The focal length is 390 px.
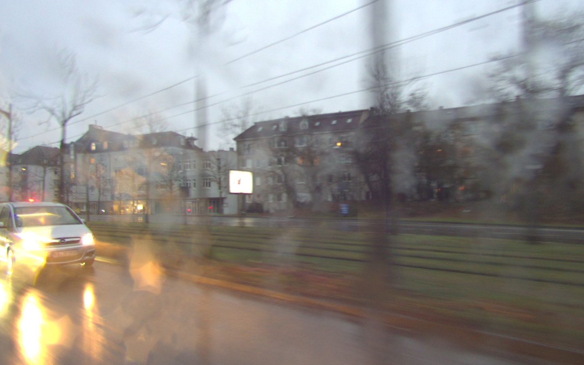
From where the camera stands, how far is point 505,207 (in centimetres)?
2710

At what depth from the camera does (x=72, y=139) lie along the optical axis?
234 ft

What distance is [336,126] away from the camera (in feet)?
200

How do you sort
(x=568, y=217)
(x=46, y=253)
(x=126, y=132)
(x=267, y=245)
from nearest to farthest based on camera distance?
1. (x=46, y=253)
2. (x=267, y=245)
3. (x=568, y=217)
4. (x=126, y=132)

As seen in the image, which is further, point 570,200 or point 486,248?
point 570,200

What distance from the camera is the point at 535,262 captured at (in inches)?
335

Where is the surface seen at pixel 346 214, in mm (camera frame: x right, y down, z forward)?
(4802, 2735, 33818)

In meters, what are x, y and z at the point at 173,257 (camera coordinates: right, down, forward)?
(-2.91, 1.82, 9.63)

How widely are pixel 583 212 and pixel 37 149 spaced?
50.0 m

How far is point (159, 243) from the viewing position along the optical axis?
1466 centimetres

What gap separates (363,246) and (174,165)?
64691mm

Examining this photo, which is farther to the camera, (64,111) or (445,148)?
(445,148)

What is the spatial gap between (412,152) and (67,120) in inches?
1305

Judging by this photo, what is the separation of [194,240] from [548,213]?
20.6m

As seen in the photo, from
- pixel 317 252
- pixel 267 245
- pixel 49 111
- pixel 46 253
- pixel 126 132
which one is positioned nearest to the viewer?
pixel 46 253

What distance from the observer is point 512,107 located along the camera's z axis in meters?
23.3

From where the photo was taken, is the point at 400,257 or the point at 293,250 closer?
the point at 400,257

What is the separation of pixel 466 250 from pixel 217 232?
1359 centimetres

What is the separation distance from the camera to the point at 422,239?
1478 centimetres

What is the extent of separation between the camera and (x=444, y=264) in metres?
8.39

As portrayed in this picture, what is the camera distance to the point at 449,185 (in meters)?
33.9

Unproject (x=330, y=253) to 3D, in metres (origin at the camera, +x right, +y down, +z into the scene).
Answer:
(1.08, 1.94, 10.66)

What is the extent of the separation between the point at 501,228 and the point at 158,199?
211 ft
